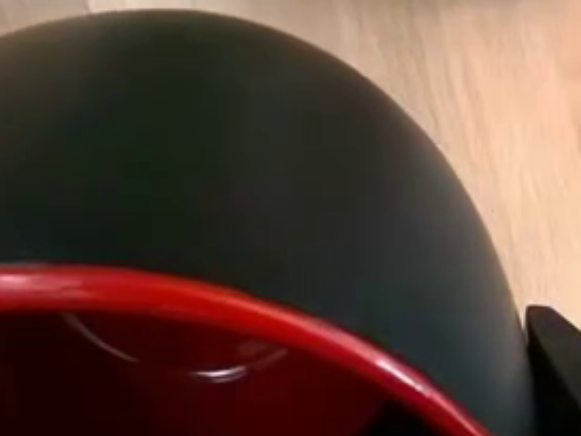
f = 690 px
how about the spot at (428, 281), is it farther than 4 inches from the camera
No
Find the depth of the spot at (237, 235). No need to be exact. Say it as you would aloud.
Three inches
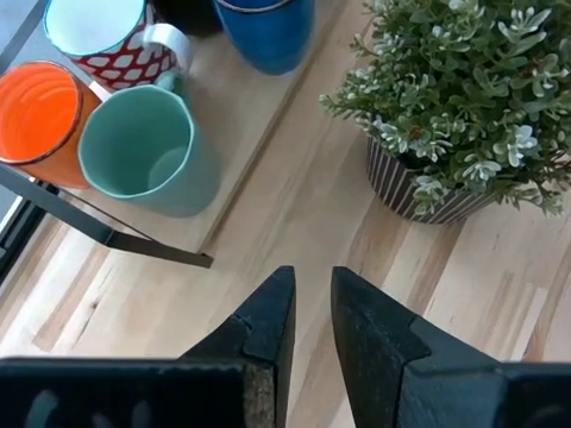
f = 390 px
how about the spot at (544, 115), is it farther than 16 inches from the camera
No
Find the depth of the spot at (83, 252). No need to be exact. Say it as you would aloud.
Sixteen inches
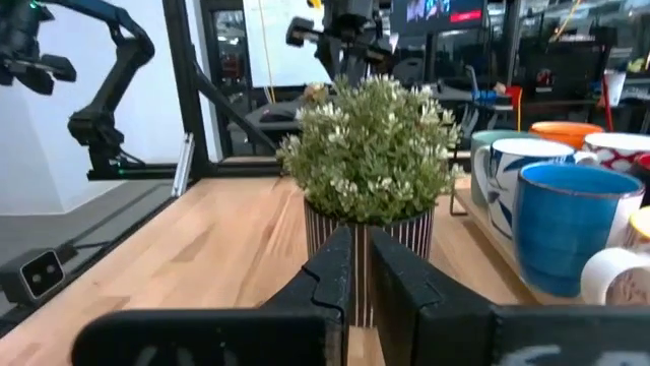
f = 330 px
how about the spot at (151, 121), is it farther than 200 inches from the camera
No
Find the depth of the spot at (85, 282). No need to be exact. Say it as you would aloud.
Sixteen inches
